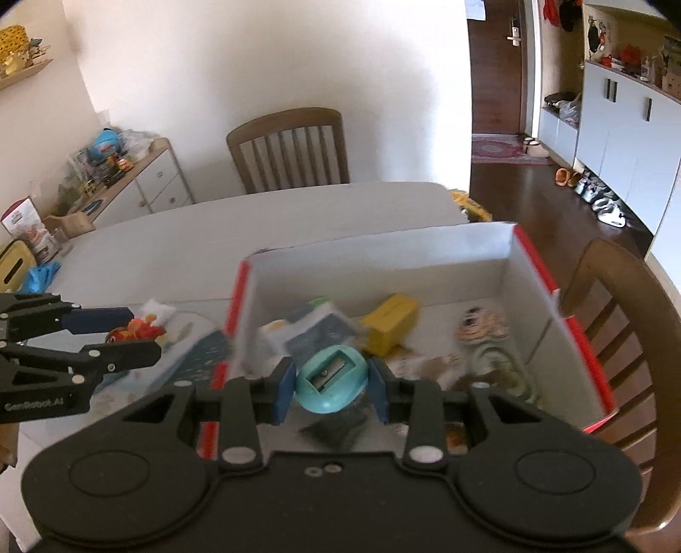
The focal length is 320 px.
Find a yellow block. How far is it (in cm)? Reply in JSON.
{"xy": [393, 319], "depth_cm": 28.7}
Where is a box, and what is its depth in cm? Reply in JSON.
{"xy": [452, 269], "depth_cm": 30.3}
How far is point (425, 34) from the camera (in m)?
0.778
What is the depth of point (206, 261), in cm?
47.6
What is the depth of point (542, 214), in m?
1.549
